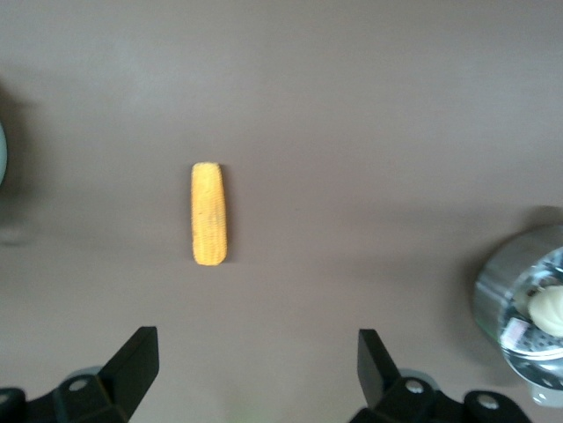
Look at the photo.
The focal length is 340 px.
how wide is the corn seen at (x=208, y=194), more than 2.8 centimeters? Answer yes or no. Yes
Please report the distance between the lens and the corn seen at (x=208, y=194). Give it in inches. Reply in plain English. The corn seen at (x=208, y=194) is at a depth of 19.3 inches.
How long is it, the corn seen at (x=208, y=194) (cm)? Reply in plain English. Based on the photo, the length of the corn seen at (x=208, y=194) is estimated at 15.4 centimeters.
